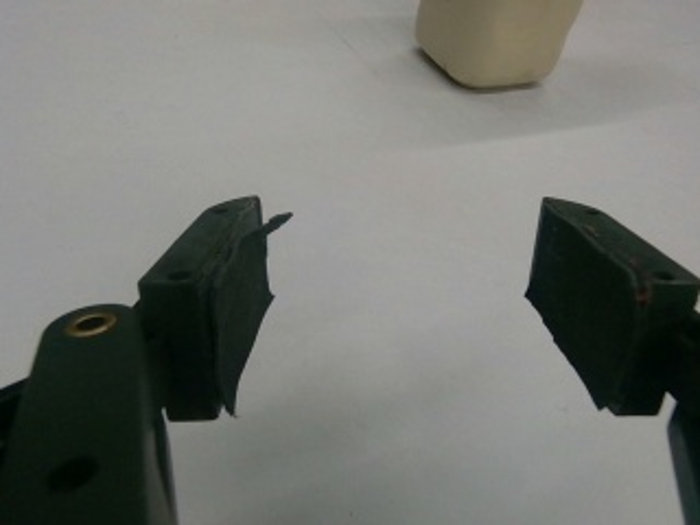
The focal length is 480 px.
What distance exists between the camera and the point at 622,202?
0.232m

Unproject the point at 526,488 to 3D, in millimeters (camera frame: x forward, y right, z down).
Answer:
(133, 51, 65)

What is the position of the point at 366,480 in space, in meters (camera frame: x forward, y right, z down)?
(0.130, 0.005, 0.060)

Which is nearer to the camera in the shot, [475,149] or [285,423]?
[285,423]

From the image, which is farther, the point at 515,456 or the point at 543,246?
the point at 515,456

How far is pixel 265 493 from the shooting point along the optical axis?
125 millimetres

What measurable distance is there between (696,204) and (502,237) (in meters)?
0.122

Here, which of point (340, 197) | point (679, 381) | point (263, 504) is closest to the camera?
point (679, 381)

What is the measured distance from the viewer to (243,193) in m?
0.206

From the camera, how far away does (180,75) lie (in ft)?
0.883

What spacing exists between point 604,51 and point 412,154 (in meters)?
0.248

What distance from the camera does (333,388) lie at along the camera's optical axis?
0.148 metres

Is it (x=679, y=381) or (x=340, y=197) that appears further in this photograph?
(x=340, y=197)

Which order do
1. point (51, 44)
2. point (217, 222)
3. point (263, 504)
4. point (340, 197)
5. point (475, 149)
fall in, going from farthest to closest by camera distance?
point (51, 44) > point (475, 149) > point (340, 197) > point (263, 504) > point (217, 222)

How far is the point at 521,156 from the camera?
0.823 feet

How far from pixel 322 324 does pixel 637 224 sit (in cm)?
16.4

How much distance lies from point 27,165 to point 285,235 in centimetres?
11.4

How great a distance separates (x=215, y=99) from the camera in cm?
25.5

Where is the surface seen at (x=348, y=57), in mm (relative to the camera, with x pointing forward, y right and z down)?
(309, 0, -134)

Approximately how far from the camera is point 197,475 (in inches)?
4.99

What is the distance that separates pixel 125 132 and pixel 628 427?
24.0cm

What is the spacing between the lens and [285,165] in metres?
0.222

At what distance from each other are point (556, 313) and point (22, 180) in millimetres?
206
